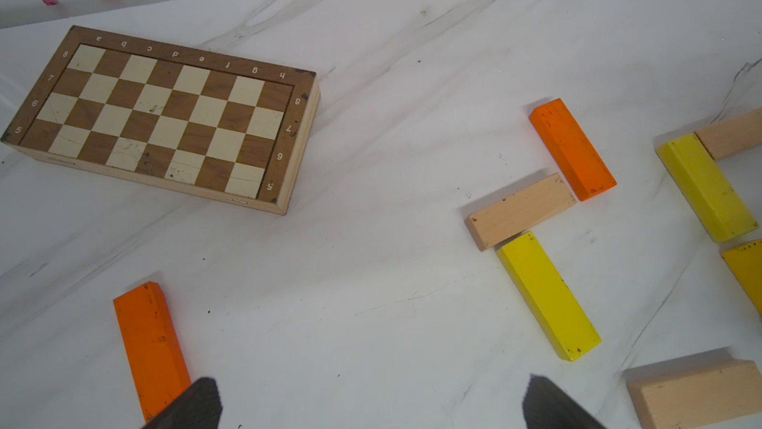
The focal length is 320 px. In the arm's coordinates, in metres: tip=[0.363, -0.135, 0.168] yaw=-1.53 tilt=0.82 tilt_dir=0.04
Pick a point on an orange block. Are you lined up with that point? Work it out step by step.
Orange block: at (151, 342)
Where the gripper would land if lowered vertically: (373, 363)
Offset right in the image: about -0.161 m
Offset up in the image: about 0.014 m
Image right, in the arm's axes = (cos(yaw), sin(yaw)) = (cos(-1.53), sin(-1.53)) = (0.041, -0.999)
Image up, in the arm's axes = (-sin(yaw), cos(yaw)) = (0.999, 0.041)
Move = offset right * image right + offset up * image up = -0.161 * (0.041, -0.999) + 0.014 * (0.999, 0.041) = (0.007, 0.161) m
New position = tip + move = (0.363, -0.135) + (0.007, 0.161) = (0.370, 0.026) m
Length of the move = sqrt(0.007^2 + 0.161^2) = 0.161 m
Lined up (within 0.02 m)? 0.161 >= 0.02, so no
